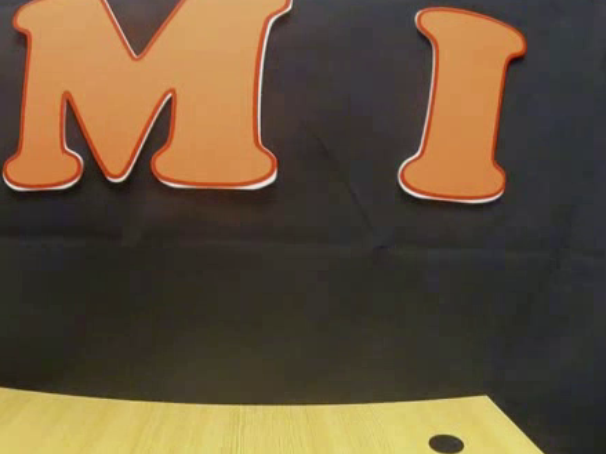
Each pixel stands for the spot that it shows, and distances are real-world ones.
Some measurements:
For the log: distance between the point at [378, 141] and the point at [24, 363]? No need to be exact.
Answer:
648 mm
For this image, determine the depth of the point at [483, 300]. No need to be exact.
Answer:
612 mm
need distance the point at [127, 8] to the point at [512, 100]
No need to be exact.
Answer:
524 mm
